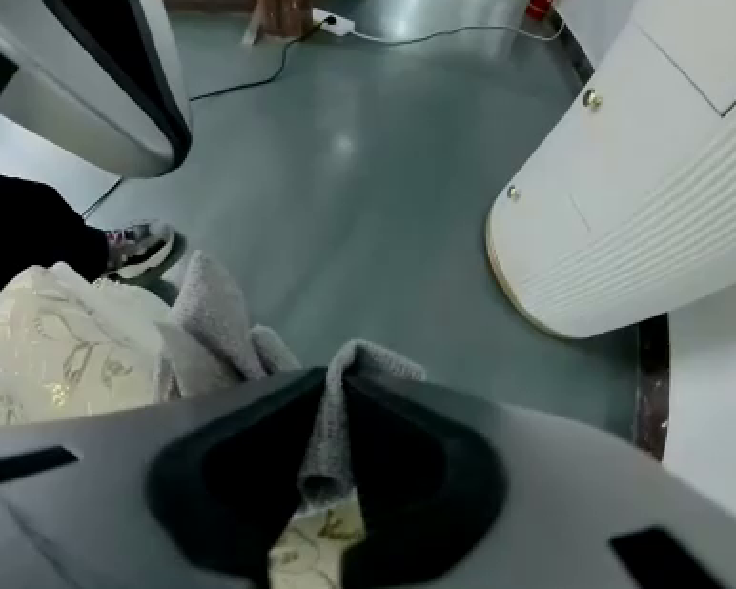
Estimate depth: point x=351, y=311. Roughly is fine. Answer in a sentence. It's roughly 0.55 m from the lens.
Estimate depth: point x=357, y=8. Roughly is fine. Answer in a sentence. It's roughly 0.90 m from the lens.
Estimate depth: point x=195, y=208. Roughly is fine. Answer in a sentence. It's roughly 0.55 m from the lens.
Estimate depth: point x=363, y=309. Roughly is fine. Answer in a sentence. It's roughly 0.56 m from the lens.
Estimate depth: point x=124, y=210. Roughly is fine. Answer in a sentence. It's roughly 0.51 m from the lens.
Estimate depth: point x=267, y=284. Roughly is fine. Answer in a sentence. It's roughly 0.54 m from the lens.
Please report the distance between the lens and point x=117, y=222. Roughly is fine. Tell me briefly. 0.51 m or so.
